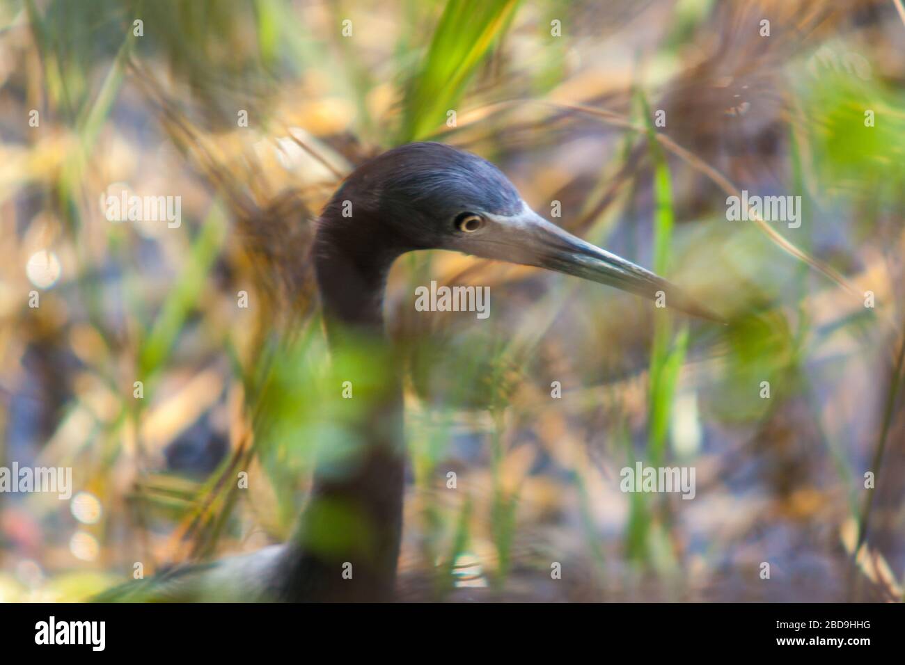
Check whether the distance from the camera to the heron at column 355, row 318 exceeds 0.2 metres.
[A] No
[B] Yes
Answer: B
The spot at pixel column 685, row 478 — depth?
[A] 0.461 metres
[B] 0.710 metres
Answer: A
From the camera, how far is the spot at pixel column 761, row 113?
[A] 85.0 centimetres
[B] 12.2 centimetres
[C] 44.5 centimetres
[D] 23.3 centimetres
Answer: C
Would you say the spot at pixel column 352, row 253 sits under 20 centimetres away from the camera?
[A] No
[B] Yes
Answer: A
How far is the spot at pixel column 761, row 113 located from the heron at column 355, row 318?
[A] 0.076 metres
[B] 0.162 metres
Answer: B
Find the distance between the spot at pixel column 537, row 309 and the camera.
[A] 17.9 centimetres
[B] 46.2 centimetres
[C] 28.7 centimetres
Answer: B
